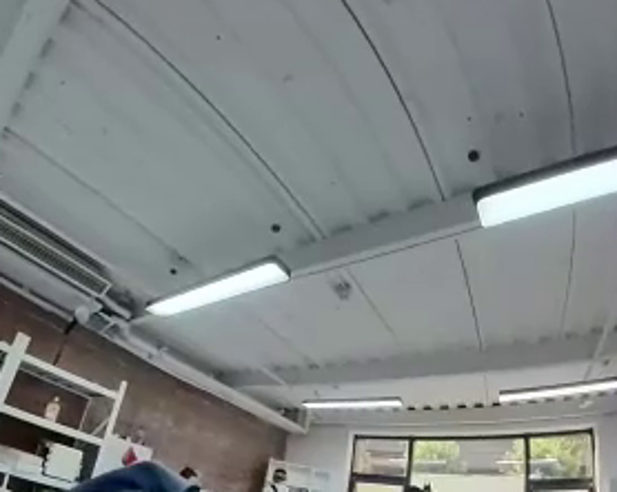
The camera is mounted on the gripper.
[INFO] dist pixel (225, 406) to the white ribbed ceiling at (360, 47): 4.43 m
[INFO] Distance (pixel (365, 196), pixel (331, 470)): 4.77 m
[INFO] the white ribbed ceiling at (360, 47) range from camera: 1.42 m
[INFO] direct distance pixel (78, 255)–pixel (194, 193): 1.20 m
